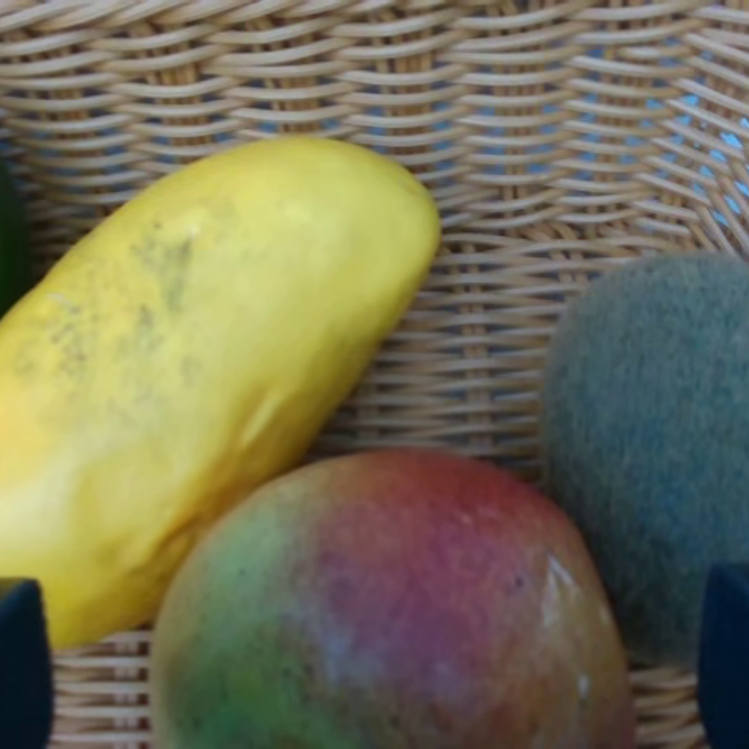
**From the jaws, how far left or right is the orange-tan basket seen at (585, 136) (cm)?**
Probably 4.8 cm to the right.

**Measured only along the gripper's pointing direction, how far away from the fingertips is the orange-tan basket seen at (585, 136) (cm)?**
About 10.9 cm along the axis.

